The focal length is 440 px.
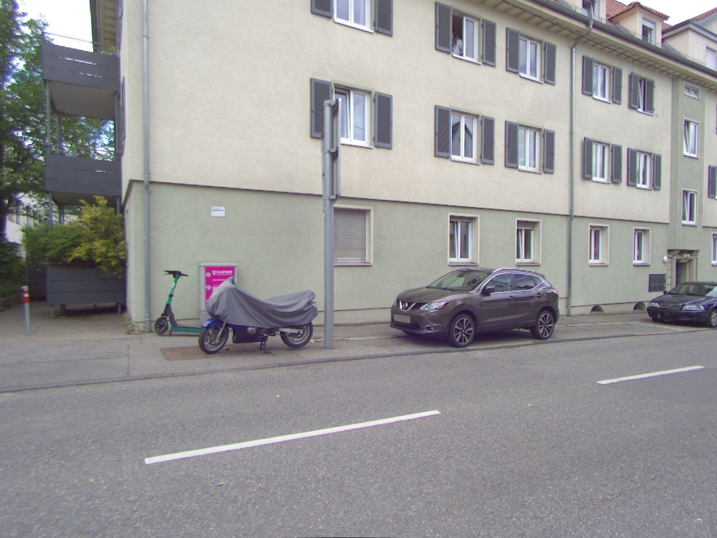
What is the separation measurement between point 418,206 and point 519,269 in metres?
4.50

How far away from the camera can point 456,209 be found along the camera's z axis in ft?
43.5

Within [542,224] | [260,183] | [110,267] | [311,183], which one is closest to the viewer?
[260,183]

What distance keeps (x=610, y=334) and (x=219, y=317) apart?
9724 millimetres

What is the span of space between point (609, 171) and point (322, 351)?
14529mm

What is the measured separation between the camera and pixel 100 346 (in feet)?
25.0

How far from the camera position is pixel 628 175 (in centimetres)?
1759

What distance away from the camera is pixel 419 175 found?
12.5 metres

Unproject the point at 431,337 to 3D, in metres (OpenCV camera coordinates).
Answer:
(1.63, 1.47, 9.85)

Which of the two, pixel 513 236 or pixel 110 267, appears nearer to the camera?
pixel 110 267

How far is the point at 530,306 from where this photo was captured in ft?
33.3

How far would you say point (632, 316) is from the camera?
15.6 m

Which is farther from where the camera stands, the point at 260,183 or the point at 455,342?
the point at 260,183

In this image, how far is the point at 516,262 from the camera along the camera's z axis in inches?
573

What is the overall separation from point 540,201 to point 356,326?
8194 mm

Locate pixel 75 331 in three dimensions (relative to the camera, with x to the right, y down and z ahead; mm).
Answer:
(-5992, 1261, 9183)

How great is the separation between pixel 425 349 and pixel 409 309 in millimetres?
967

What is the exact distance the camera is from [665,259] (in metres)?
19.4

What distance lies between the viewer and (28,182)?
16.9m

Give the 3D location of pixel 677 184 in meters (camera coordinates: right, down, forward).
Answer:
(13.65, -3.49, 19.23)

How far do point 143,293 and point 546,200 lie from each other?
505 inches

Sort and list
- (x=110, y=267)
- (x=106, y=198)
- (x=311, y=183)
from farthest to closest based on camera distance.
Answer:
(x=106, y=198) → (x=110, y=267) → (x=311, y=183)

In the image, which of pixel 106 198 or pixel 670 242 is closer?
pixel 106 198
